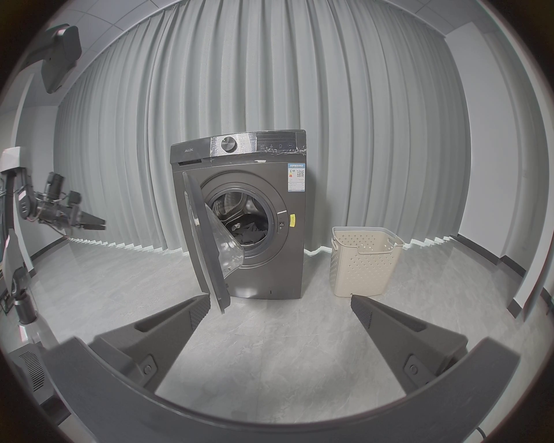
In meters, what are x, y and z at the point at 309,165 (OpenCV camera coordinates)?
(0.238, -0.415, 1.052)

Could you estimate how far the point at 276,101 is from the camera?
34.74 inches

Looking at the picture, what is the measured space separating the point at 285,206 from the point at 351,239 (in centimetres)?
55.0

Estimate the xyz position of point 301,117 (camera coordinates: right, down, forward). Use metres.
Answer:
(0.176, -0.764, 0.955)

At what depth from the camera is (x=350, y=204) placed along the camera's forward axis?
115.4 centimetres

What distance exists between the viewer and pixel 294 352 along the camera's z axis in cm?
49.6

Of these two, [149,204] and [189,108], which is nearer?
[189,108]

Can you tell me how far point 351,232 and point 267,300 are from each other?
65.3 centimetres

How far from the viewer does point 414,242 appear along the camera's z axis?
1263 mm

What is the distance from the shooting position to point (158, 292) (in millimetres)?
772

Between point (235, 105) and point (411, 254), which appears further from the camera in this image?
point (411, 254)

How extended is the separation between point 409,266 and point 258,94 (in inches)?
68.86

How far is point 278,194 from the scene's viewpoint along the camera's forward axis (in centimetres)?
59.0

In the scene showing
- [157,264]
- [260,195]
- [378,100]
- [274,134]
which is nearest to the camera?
[274,134]

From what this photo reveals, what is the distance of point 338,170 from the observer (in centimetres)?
106.9

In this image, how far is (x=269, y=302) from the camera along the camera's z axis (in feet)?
2.56

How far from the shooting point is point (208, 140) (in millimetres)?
525

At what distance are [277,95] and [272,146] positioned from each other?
69.9 centimetres

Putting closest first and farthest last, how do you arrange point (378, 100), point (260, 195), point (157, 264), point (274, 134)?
point (274, 134)
point (260, 195)
point (378, 100)
point (157, 264)

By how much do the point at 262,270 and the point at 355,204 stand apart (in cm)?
92.2

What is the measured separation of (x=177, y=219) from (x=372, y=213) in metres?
1.72

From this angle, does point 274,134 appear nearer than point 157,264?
Yes

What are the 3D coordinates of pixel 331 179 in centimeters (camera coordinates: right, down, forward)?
(42.6, -32.8, 110.6)
